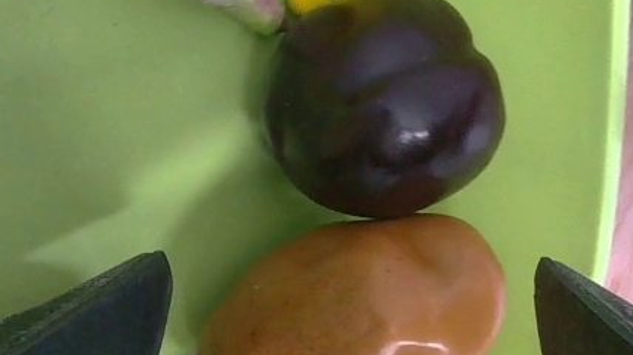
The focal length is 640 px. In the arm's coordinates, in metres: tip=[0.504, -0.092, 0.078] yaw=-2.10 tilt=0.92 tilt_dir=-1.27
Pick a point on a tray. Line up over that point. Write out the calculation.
Tray: pixel (6, 136)
Spot straight below the gripper: (291, 244)
Offset right in the image ≈ -0.056 m
Offset up in the image ≈ 0.030 m
Image right, in the arm's axes = (cos(yaw), sin(yaw)) = (cos(-2.10), sin(-2.10)) = (-0.505, -0.863)
Image up, in the arm's axes = (-sin(yaw), cos(yaw)) = (0.863, -0.505)
Move = offset right × image right + offset up × image up = -0.056 × (-0.505, -0.863) + 0.030 × (0.863, -0.505) = (0.054, 0.033) m
New position = tip + move = (0.504, -0.092) + (0.054, 0.033) = (0.558, -0.059) m
Length of the move = √(0.054² + 0.033²) = 0.063 m
Lined up to begin with (within 0.02 m)? 0.063 ≥ 0.02, so no
